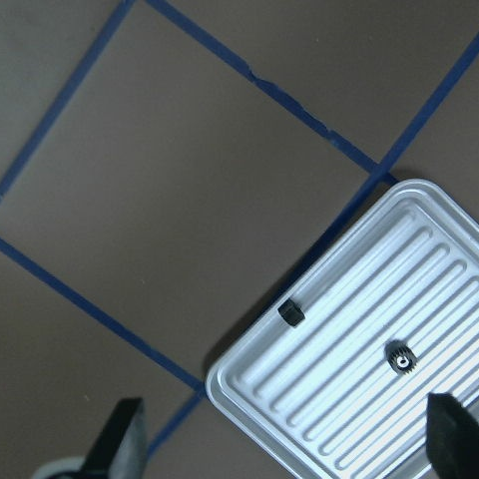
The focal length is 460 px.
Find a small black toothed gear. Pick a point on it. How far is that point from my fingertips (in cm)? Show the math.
Where the fingertips would meet: pixel (282, 406), depth ≈ 16.0 cm
Small black toothed gear: pixel (400, 356), depth ≈ 39.0 cm
Forward = object depth - fingertip depth = 39.0 - 16.0 = 23.0 cm
Right of the fingertips ≈ 11.6 cm
Down from the fingertips ≈ 4.1 cm
Straight-line distance = √(forward² + right² + down²) = √(23.0² + 11.6² + 4.1²) = 26.1 cm
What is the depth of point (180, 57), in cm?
36.8
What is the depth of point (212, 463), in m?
0.42
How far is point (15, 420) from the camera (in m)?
0.43
